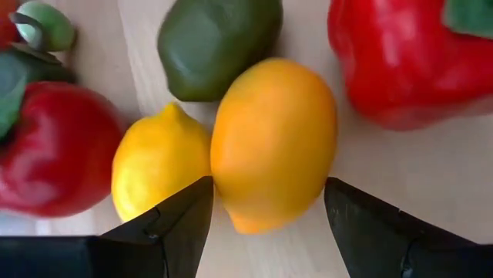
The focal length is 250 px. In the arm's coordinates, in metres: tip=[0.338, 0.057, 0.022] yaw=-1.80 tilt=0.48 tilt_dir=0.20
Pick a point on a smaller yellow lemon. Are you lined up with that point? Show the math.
Smaller yellow lemon: at (160, 170)
Going straight down, the gripper lands at: (271, 185)
Error right in the image: about -0.046 m
Error up in the image: about 0.007 m
Image right, in the arm's axes = (cos(yaw), sin(yaw)) = (cos(-1.80), sin(-1.80)) = (-0.227, -0.974)
Image up, in the arm's axes = (-sin(yaw), cos(yaw)) = (0.974, -0.227)
Move = error right * image right + error up * image up = -0.046 * (-0.227, -0.974) + 0.007 * (0.974, -0.227) = (0.017, 0.043) m
Target = tip + move = (0.338, 0.057) + (0.017, 0.043) = (0.355, 0.100) m
Distance to move = sqrt(0.017^2 + 0.043^2) = 0.046 m
Lined up (within 0.02 m)? 0.046 >= 0.02, so no
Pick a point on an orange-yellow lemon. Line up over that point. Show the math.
Orange-yellow lemon: at (274, 143)
Going straight down, the gripper lands at: (271, 185)
Error right in the image: about 0.004 m
Error up in the image: about 0.017 m
Image right, in the arm's axes = (cos(yaw), sin(yaw)) = (cos(-1.80), sin(-1.80)) = (-0.227, -0.974)
Image up, in the arm's axes = (-sin(yaw), cos(yaw)) = (0.974, -0.227)
Move = error right * image right + error up * image up = 0.004 * (-0.227, -0.974) + 0.017 * (0.974, -0.227) = (0.016, -0.008) m
Target = tip + move = (0.338, 0.057) + (0.016, -0.008) = (0.354, 0.049) m
Distance to move = sqrt(0.016^2 + (-0.008)^2) = 0.018 m
Lined up already (within 0.02 m)? 0.018 < 0.02, so yes
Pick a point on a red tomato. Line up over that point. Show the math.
Red tomato: at (56, 157)
Going straight down, the gripper lands at: (271, 185)
Error right in the image: about -0.091 m
Error up in the image: about 0.013 m
Image right, in the arm's axes = (cos(yaw), sin(yaw)) = (cos(-1.80), sin(-1.80)) = (-0.227, -0.974)
Image up, in the arm's axes = (-sin(yaw), cos(yaw)) = (0.974, -0.227)
Move = error right * image right + error up * image up = -0.091 * (-0.227, -0.974) + 0.013 * (0.974, -0.227) = (0.033, 0.086) m
Target = tip + move = (0.338, 0.057) + (0.033, 0.086) = (0.371, 0.143) m
Distance to move = sqrt(0.033^2 + 0.086^2) = 0.092 m
Lined up already (within 0.02 m)? 0.092 >= 0.02, so no
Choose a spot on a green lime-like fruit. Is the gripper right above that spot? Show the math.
Green lime-like fruit: at (217, 42)
Going straight down, the gripper lands at: (271, 185)
Error right in the image: about -0.023 m
Error up in the image: about 0.065 m
Image right, in the arm's axes = (cos(yaw), sin(yaw)) = (cos(-1.80), sin(-1.80)) = (-0.227, -0.974)
Image up, in the arm's axes = (-sin(yaw), cos(yaw)) = (0.974, -0.227)
Move = error right * image right + error up * image up = -0.023 * (-0.227, -0.974) + 0.065 * (0.974, -0.227) = (0.069, 0.008) m
Target = tip + move = (0.338, 0.057) + (0.069, 0.008) = (0.407, 0.065) m
Distance to move = sqrt(0.069^2 + 0.008^2) = 0.069 m
Lined up (within 0.02 m)? 0.069 >= 0.02, so no
